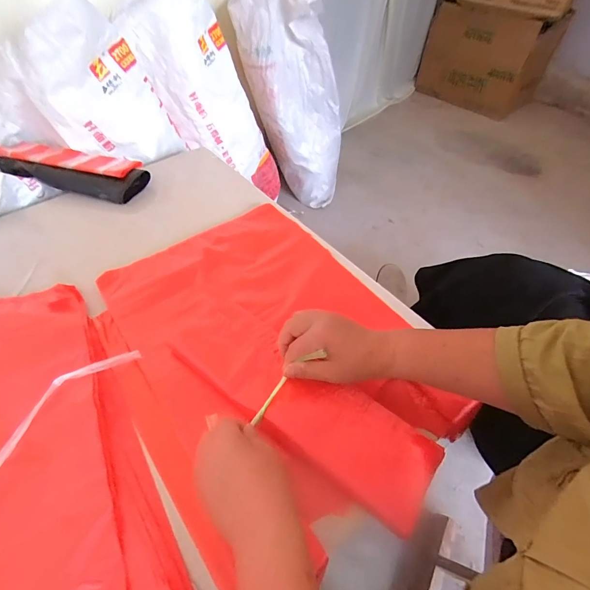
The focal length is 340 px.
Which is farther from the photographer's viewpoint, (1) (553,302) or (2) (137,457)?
(1) (553,302)

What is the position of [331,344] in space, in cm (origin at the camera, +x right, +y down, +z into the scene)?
(4.1, 5.6, 38.8)

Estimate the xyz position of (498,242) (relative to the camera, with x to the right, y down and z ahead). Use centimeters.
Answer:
(81.0, -21.0, 139.2)

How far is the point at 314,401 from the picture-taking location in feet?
1.33

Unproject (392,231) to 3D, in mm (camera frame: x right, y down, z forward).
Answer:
(377, -243, 1340)

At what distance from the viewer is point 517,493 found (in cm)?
38.8

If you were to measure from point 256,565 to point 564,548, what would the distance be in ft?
0.76

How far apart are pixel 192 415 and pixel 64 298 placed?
10.74 inches

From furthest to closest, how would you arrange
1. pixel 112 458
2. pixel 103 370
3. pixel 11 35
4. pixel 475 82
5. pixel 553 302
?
pixel 475 82, pixel 11 35, pixel 553 302, pixel 103 370, pixel 112 458

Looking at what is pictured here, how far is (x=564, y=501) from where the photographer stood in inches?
11.33

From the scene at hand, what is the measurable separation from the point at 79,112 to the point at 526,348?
870 mm

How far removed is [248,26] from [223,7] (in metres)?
0.26

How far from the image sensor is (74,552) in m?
0.32

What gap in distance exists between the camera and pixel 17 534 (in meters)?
0.32

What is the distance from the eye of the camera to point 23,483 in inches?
13.57

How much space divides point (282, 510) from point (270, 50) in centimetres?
112.2

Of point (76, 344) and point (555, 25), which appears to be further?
point (555, 25)

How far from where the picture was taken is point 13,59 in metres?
0.61

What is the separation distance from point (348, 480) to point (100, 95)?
849 mm

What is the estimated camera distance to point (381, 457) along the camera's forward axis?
376 mm

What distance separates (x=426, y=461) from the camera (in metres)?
0.37

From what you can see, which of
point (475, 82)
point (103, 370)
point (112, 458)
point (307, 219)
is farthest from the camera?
point (475, 82)

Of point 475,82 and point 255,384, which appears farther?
point 475,82
